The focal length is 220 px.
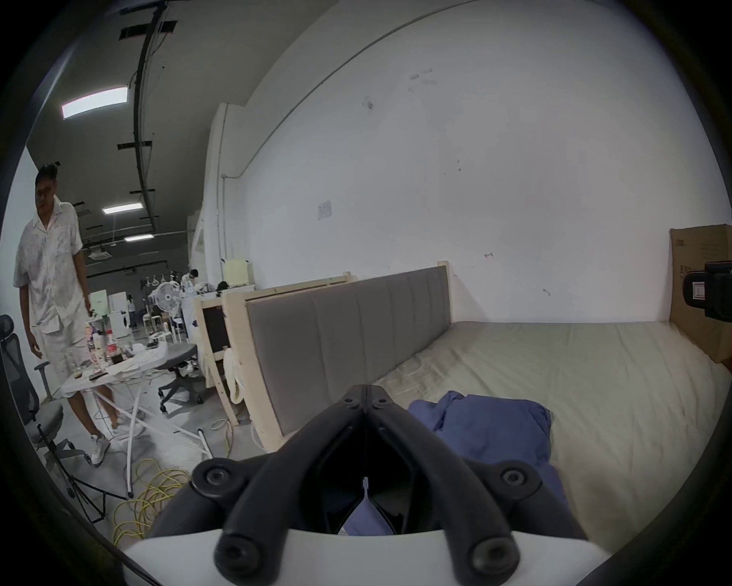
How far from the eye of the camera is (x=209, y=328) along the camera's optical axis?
3.390ft

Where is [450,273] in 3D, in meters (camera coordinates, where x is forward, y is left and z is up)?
(1.288, -0.524, 0.128)

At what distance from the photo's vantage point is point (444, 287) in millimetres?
1184

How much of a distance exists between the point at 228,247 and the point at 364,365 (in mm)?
4051

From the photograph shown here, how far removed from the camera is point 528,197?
880mm

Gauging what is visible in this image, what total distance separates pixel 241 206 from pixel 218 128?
2208 mm

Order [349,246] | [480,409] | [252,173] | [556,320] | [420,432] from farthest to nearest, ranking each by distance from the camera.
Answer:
[252,173], [349,246], [556,320], [480,409], [420,432]

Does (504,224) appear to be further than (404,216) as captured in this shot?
No

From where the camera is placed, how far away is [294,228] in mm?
2354

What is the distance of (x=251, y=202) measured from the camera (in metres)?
3.177

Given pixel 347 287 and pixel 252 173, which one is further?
pixel 252 173

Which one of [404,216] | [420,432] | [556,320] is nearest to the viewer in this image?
[420,432]

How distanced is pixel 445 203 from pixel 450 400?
3.750ft

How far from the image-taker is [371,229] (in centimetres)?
163.3

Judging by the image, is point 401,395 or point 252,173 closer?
point 401,395

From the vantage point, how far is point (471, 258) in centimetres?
118.0

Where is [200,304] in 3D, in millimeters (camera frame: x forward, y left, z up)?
(984, 932, -61)

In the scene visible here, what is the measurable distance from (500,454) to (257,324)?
583 millimetres

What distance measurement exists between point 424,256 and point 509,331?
0.714 metres

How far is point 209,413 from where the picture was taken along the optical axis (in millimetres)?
1174

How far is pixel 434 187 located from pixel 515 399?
1.255m

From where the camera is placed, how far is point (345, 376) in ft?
2.032

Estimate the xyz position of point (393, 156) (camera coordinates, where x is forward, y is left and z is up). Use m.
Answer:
(1.376, -0.196, 1.008)
